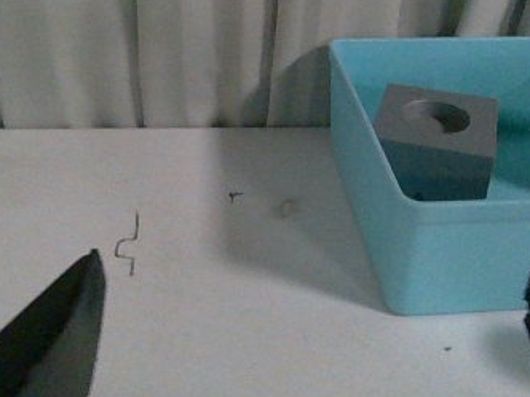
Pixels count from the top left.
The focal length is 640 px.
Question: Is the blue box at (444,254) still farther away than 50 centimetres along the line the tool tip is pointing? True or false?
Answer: False

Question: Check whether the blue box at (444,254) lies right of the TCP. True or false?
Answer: True

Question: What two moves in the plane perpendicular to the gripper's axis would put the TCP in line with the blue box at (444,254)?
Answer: Right by 11.5 centimetres, then down by 19.3 centimetres

